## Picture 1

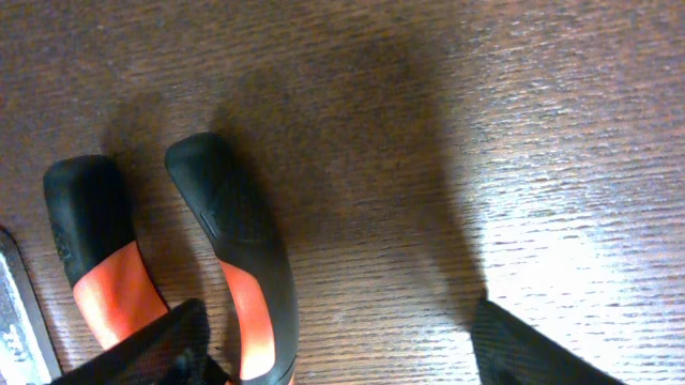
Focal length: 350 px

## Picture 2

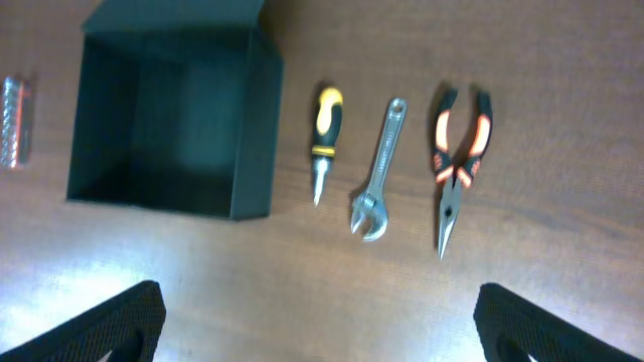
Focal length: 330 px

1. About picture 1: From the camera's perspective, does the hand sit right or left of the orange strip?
Right.
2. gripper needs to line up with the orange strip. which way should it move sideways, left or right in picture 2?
Right.
